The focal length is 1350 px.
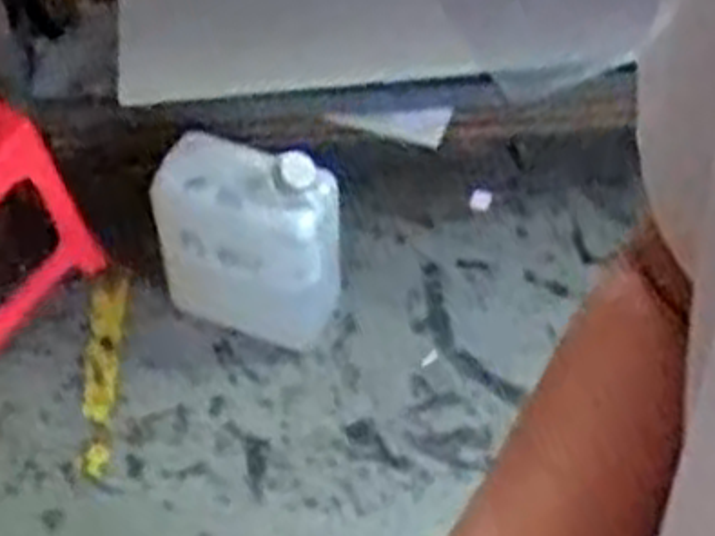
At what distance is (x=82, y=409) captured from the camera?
4.881 ft

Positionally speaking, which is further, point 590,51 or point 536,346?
point 536,346

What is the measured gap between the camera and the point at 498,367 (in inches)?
60.63

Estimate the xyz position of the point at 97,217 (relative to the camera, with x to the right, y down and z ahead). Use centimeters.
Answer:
(-28.9, -5.6, 148.7)

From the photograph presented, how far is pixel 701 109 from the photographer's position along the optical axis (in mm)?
349

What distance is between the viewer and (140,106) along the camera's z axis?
4.770 feet

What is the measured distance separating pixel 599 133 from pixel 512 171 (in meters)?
0.11

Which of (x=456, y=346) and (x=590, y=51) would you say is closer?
(x=590, y=51)

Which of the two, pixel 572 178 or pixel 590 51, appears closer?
pixel 590 51

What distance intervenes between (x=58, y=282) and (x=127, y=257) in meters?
0.09

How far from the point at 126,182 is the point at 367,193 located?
286mm

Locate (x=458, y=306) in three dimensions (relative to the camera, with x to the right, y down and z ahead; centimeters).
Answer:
(11.4, 4.3, 156.3)

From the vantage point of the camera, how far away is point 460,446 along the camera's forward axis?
148.5cm

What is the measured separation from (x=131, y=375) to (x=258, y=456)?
169 mm

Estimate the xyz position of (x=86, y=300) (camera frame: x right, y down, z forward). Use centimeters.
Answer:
(-30.5, 3.7, 150.7)

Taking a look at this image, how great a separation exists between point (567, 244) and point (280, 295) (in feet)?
1.18

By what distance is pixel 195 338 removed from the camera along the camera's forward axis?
1.52 m

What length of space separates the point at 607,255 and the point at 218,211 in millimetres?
479

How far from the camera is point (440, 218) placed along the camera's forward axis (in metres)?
1.59

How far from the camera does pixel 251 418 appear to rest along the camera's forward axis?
1490mm

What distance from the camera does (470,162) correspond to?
63.34 inches
